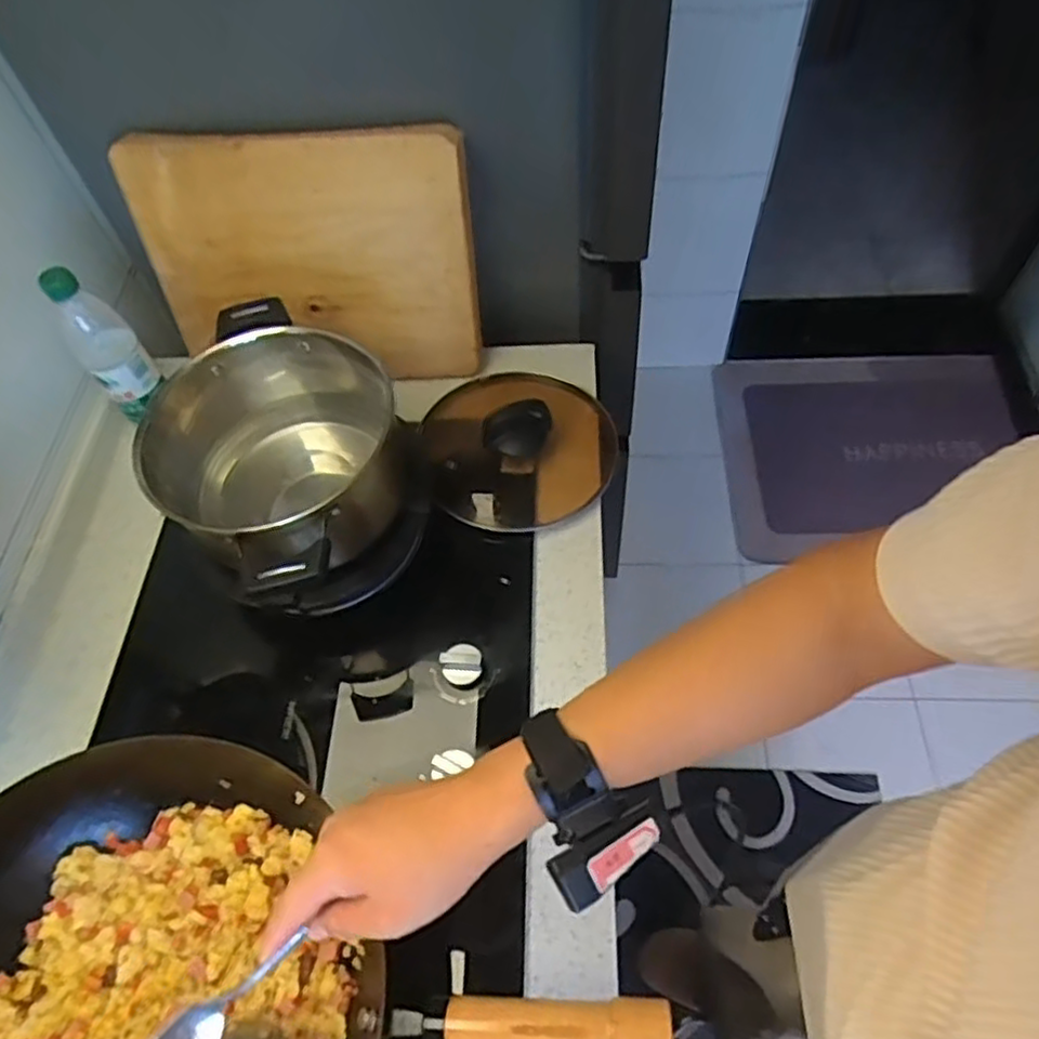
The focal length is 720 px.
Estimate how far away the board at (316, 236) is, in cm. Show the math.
Opposite edges: (140, 241), (474, 241)
Actual size ≈ 37.7 cm
Size in pixels = 474 - 140 = 334 px
Distance from the camera = focal length · actual size / size in pixels = 720 · 37.7 / 334 = 81.3 cm
